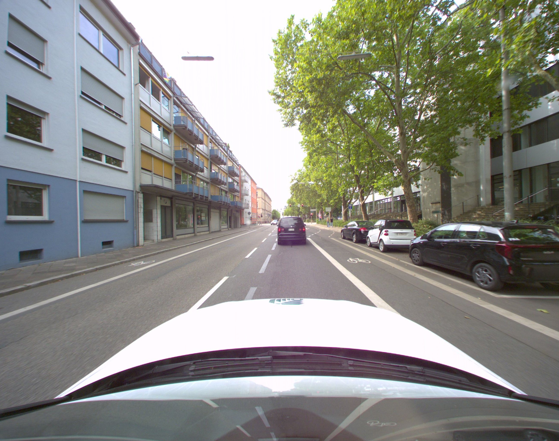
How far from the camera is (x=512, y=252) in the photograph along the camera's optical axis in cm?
422

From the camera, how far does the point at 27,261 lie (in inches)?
294

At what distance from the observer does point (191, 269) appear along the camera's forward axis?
678cm

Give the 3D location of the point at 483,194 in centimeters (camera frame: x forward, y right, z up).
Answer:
(1825, 1746, 211)

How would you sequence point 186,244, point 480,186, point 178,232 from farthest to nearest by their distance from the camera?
point 480,186
point 178,232
point 186,244

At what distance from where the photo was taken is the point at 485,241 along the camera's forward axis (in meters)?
4.57

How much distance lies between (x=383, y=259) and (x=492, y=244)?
145 inches

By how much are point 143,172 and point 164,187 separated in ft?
4.93

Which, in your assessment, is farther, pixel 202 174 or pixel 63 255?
pixel 202 174

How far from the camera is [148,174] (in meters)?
14.1

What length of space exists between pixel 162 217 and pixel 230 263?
1094 cm

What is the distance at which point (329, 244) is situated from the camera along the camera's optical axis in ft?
41.5

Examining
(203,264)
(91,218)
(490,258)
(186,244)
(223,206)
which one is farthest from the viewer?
(223,206)

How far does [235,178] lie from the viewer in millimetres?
38581

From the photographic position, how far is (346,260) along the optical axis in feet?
24.9

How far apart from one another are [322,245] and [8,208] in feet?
41.4

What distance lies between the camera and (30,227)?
7.47 metres

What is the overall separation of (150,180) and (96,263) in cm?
778

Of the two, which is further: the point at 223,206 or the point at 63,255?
the point at 223,206

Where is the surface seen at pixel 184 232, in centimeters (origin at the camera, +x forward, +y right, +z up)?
(1890, -889, -122)

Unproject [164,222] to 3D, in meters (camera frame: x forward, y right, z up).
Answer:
(15.80, -8.97, -0.23)

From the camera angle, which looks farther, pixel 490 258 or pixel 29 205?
pixel 29 205

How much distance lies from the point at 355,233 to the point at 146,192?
45.8 feet
